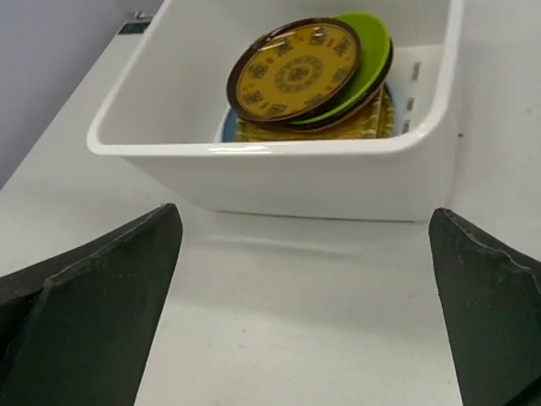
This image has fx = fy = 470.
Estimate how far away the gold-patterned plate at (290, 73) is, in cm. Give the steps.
Actual size ≈ 15.0 cm
Endpoints: (230, 104), (359, 39)
Size in the image = √((359 - 230)² + (104 - 39)²) = 144 px
Distance from the camera = focal length · actual size / size in the image = 470 · 15.0 / 144 = 49.0 cm
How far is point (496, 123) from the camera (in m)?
0.49
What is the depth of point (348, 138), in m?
0.45
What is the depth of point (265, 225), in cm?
52.3
